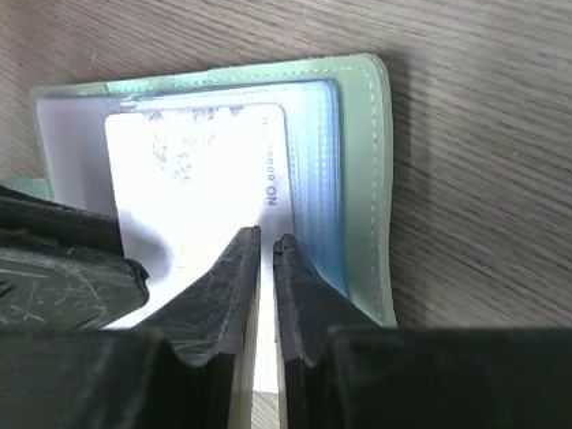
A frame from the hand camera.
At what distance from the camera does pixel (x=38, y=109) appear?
About 20.4 centimeters.
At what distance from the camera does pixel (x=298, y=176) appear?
About 14.1 centimeters.
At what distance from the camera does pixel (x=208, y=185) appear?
About 15.1 centimeters.
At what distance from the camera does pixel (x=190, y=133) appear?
About 14.8 centimeters.
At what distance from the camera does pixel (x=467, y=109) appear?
About 11.9 centimeters.
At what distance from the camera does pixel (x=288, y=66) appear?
About 13.8 centimeters.
